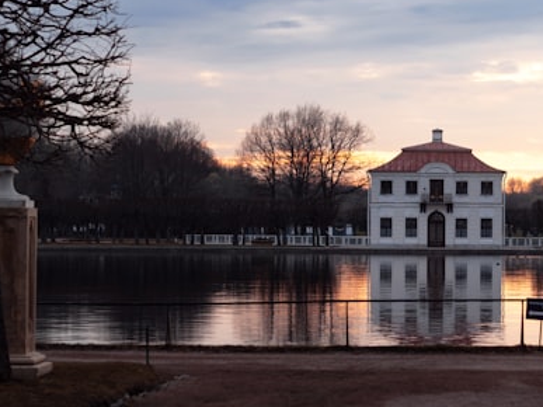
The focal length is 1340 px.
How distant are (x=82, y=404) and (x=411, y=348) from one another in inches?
410

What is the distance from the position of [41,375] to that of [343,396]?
14.1 feet

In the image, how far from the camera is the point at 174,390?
19.9 metres

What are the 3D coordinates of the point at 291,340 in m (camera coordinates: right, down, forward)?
(0.50, 3.39, 33.53)

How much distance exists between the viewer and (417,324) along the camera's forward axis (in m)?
37.6

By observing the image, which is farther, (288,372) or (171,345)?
(171,345)

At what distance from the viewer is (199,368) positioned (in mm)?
23020

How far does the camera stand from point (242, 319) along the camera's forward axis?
130 ft

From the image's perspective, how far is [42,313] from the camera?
42126mm

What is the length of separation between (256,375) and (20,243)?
4.36 meters

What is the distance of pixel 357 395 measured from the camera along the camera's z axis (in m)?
19.0

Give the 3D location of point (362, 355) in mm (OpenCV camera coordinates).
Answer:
(1743, 2902, 25651)

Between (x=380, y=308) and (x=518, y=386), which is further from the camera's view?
(x=380, y=308)

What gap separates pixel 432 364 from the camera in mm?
23846

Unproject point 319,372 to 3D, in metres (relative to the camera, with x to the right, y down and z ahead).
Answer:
(0.79, 2.78, 22.23)

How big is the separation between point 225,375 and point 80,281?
42025 mm

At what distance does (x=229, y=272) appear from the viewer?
7073 cm

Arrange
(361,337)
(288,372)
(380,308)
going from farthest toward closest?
1. (380,308)
2. (361,337)
3. (288,372)

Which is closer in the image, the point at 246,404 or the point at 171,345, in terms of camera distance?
the point at 246,404

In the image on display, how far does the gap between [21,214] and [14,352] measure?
78.8 inches

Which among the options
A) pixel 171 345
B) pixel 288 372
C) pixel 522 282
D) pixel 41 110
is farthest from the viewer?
pixel 522 282

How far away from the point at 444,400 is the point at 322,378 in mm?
3516

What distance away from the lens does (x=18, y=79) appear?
1753cm
